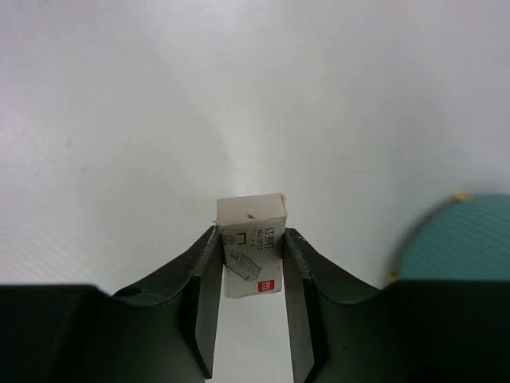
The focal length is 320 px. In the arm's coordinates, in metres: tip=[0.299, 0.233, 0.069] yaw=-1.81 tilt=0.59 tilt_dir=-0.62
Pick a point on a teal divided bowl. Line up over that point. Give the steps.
Teal divided bowl: at (463, 245)
Going straight down, the gripper lands at: (252, 234)
Error right in the picture ≈ 0.149 m
Error up in the picture ≈ -0.036 m
Picture right, in the arm's axes = (cos(yaw), sin(yaw)) = (cos(-1.81), sin(-1.81)) = (-0.237, -0.972)
Picture up, in the arm's axes = (-sin(yaw), cos(yaw)) = (0.972, -0.237)
Move = error right · picture right + error up · picture up = 0.149 · (-0.237, -0.972) + (-0.036) · (0.972, -0.237) = (-0.070, -0.136) m
New position = tip + move = (0.299, 0.233) + (-0.070, -0.136) = (0.229, 0.097) m
Distance to move = √((-0.070)² + (-0.136)²) = 0.153 m
Lined up before the move (within 0.02 m)? 0.153 ≥ 0.02, so no
